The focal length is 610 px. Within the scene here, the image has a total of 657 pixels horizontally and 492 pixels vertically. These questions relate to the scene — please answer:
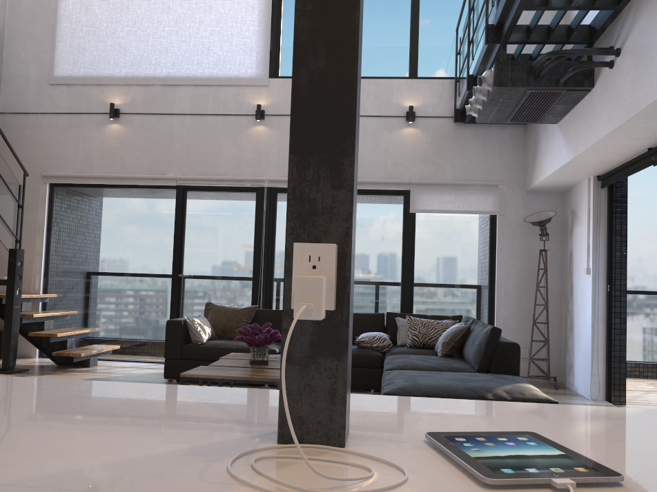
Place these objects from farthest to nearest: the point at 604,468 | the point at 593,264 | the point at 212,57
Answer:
the point at 212,57
the point at 593,264
the point at 604,468

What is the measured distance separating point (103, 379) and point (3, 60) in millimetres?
4205

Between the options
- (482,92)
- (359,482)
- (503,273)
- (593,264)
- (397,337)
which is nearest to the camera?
(359,482)

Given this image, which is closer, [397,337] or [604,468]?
[604,468]

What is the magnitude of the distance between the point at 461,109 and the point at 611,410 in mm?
5709

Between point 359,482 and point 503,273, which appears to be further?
point 503,273

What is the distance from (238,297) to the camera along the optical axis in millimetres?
6975

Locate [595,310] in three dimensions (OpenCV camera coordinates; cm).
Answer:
(244, 59, 556)

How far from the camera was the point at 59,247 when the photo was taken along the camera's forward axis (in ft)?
23.6

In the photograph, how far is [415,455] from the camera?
0.86 metres

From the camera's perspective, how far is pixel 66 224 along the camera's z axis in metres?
7.22

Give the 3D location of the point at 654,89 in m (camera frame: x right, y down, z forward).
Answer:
(1.84, -0.88, 3.43)

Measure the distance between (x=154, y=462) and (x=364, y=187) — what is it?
614cm

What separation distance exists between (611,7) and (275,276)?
170 inches

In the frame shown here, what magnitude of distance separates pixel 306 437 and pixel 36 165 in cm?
730

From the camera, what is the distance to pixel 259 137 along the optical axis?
700 centimetres

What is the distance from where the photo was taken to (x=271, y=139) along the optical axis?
22.9 ft

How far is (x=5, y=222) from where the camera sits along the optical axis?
5982 millimetres

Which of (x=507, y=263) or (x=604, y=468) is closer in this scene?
(x=604, y=468)

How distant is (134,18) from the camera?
7232 mm

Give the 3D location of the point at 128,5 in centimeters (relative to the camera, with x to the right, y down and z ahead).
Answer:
(-236, -283, 725)

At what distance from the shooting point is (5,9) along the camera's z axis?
7.38 metres

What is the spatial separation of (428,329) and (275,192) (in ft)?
7.92
